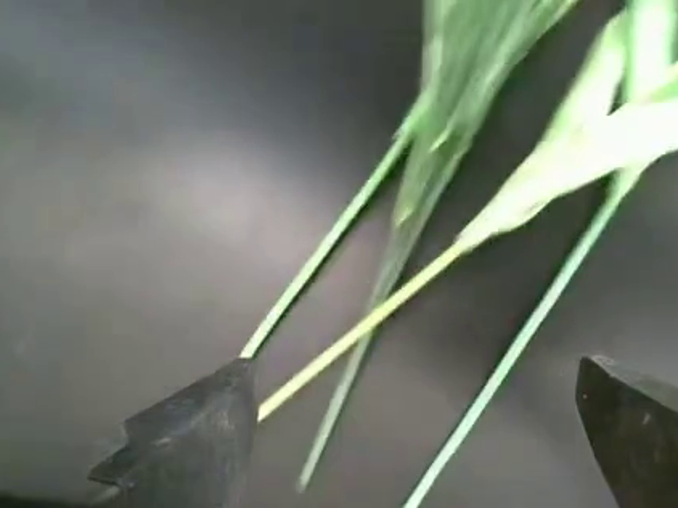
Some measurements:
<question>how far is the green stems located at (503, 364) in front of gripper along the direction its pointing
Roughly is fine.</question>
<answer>Ignoring sideways offset, the green stems located at (503, 364) are ahead of the fingertips along the gripper's pointing direction by 90 mm.</answer>
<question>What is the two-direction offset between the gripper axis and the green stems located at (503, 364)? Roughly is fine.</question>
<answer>To line the gripper up with the green stems located at (503, 364) in its own frame, it should move 39 mm right and 45 mm down.</answer>
